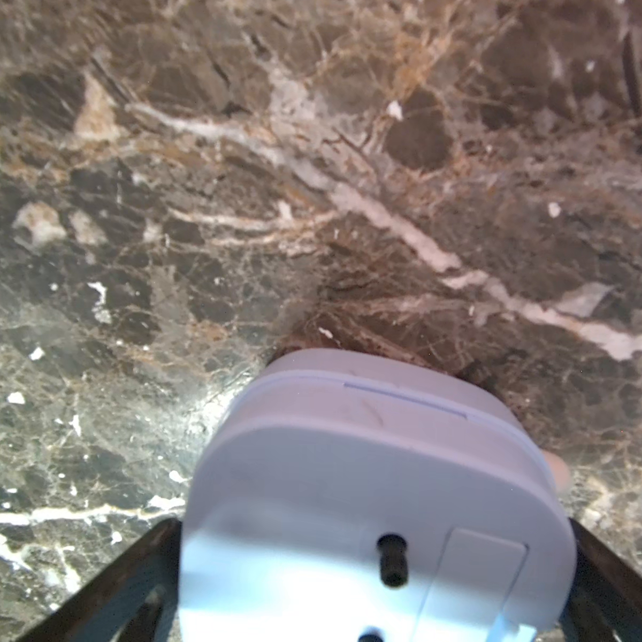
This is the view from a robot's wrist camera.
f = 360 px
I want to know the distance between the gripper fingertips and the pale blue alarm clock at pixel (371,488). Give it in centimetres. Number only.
3.0

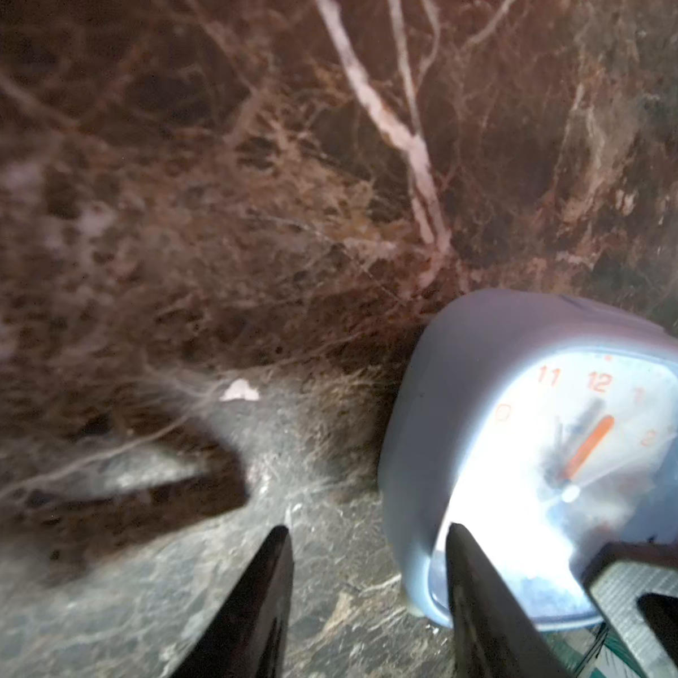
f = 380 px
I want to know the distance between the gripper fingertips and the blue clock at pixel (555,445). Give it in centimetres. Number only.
7.0

